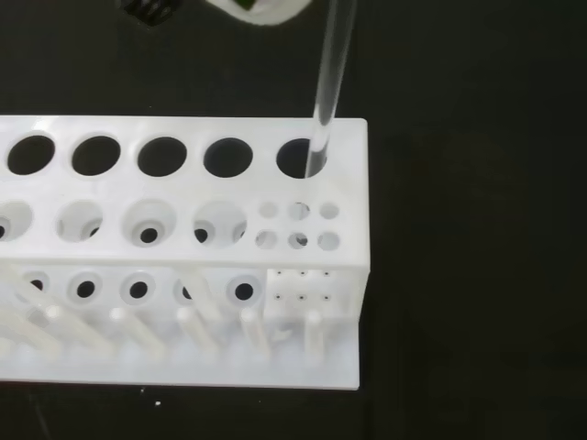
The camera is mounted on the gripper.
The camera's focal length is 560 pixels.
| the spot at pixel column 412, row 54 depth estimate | 374 mm. |
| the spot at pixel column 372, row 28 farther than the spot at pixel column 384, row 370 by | 102 mm. |
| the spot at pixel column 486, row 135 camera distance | 344 mm. |
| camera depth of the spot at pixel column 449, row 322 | 292 mm. |
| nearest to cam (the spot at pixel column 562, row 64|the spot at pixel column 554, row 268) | The spot at pixel column 554, row 268. |
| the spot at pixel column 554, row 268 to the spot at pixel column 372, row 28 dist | 196 mm. |
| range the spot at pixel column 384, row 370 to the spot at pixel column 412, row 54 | 210 mm. |
